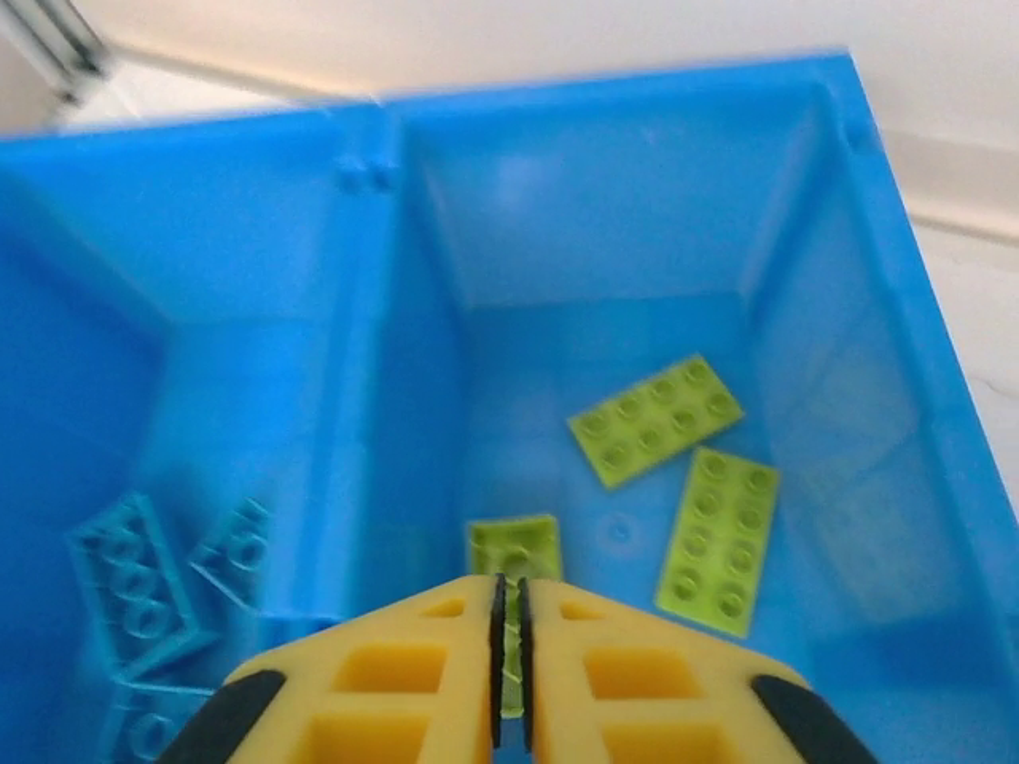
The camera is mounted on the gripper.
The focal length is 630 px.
**One statement says the bin at [341, 317] is right of the image centre; another says it is left. Which should be accepted, the second or the first?**
the second

**Could the gripper sweep through the whole right half of the photo and hit the small green brick at [726, 508]?**
yes

**Would the part of the bin at [341, 317] be in the half of this photo touching the neighbouring image if the neighbour went on the right?**
no

